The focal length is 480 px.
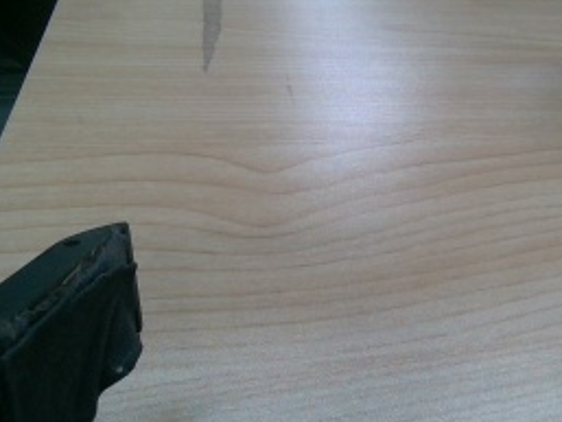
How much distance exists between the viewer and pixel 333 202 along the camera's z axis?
0.152 meters

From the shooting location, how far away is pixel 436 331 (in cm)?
12.2

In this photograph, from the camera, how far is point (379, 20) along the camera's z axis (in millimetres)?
242

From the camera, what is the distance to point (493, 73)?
0.701 ft

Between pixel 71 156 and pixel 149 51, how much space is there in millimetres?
69

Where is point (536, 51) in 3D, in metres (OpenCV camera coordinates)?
(0.129, -0.081, 0.232)

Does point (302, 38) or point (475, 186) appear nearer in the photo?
point (475, 186)

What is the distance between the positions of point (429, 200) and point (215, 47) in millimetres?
118

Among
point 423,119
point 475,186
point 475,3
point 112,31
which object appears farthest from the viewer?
point 475,3

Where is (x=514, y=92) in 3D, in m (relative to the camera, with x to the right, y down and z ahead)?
(0.104, -0.053, 0.204)

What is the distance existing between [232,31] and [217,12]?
0.065 feet

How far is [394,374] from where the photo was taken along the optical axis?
0.113 metres

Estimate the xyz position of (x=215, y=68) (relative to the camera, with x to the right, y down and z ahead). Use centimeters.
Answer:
(-2.6, -5.8, 20.2)

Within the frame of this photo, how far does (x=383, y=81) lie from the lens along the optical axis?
0.666 ft

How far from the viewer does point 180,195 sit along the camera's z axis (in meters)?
0.151

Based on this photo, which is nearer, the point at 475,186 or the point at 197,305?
the point at 197,305

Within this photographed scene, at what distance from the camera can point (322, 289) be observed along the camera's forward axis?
13.0 cm

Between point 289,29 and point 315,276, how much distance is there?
0.142 meters

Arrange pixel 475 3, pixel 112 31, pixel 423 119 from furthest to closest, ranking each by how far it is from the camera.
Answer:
pixel 475 3 → pixel 112 31 → pixel 423 119

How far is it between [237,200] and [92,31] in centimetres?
11.9

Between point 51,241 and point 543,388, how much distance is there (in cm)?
13.6

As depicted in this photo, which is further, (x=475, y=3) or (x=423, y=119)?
(x=475, y=3)

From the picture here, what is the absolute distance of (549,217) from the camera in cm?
15.2
